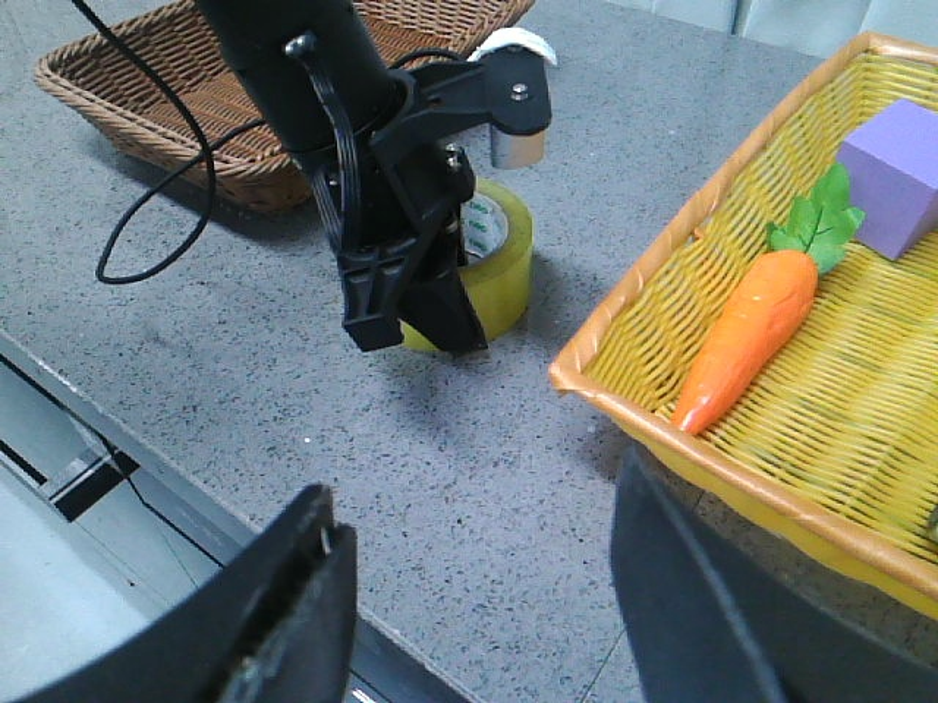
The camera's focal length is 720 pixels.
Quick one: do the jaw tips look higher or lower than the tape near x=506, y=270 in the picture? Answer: Lower
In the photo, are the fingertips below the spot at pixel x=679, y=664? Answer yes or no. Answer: No
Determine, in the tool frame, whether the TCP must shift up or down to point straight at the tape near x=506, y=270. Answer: down
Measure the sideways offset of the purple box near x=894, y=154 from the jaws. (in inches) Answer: right: 9.4
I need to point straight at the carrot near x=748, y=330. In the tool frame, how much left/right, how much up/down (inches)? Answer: right: 5.5, then down: 2.2
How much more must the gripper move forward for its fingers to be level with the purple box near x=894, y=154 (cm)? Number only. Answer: 32.6
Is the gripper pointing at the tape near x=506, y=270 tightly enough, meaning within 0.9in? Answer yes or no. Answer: No
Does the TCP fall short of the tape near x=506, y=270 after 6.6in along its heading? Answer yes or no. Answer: Yes
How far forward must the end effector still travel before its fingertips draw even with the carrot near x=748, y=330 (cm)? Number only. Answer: 24.9
